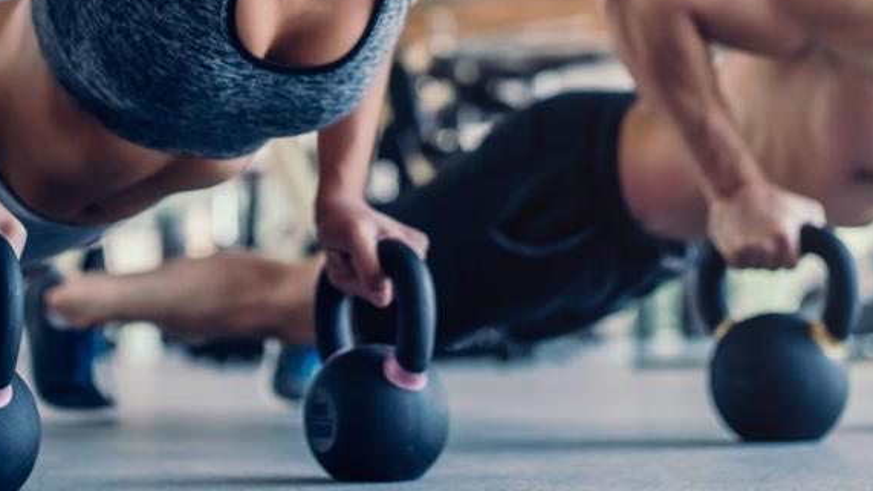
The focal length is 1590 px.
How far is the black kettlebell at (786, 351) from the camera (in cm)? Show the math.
Endpoints: (806, 225), (806, 442)
Actual size ≈ 23.9 cm
Size in pixels = 442 - 225 = 217 px
Distance from the camera = focal length × actual size / size in pixels = 1590 × 23.9 / 217 = 175.1 cm
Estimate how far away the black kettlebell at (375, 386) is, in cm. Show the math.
Endpoints: (385, 239), (412, 481)
Actual size ≈ 20.7 cm
Size in pixels = √((412 - 385)² + (481 - 239)²) = 244 px
Distance from the camera = focal length × actual size / size in pixels = 1590 × 20.7 / 244 = 134.9 cm
